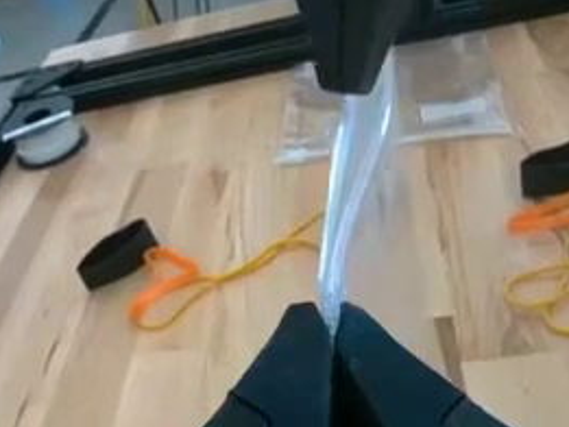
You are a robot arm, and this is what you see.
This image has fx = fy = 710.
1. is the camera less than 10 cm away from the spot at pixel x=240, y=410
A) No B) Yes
B
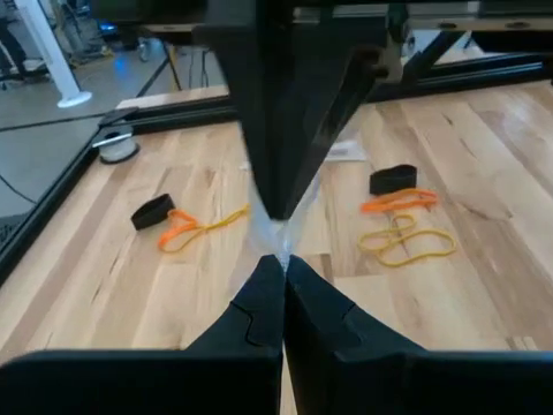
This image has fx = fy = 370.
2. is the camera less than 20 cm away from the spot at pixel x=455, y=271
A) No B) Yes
A
